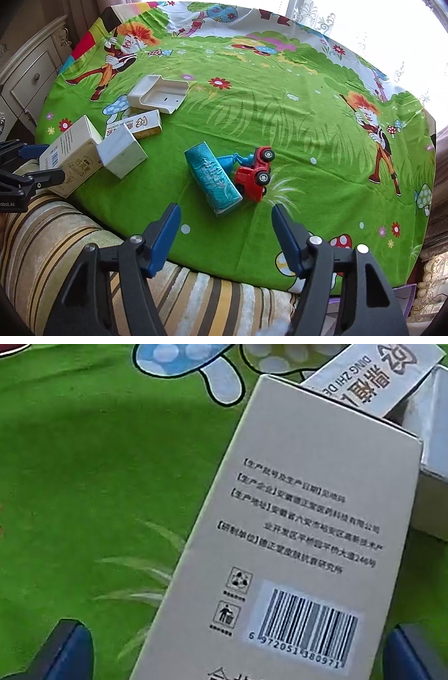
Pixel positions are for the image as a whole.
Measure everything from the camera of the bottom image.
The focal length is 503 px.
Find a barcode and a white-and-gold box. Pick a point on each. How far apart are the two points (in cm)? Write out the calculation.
Barcode: pixel (304, 627), depth ~ 10.9 cm
White-and-gold box: pixel (375, 366), depth ~ 18.6 cm
Difference in the image plane ~ 8.8 cm
Depth difference = 18.6 - 10.9 = 7.7 cm
Total distance = sqrt(difference in the image plane**2 + depth difference**2) = sqrt(8.8**2 + 7.7**2) = 11.7 cm
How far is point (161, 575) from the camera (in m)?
0.162
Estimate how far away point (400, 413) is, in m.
0.187
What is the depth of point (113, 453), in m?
0.176
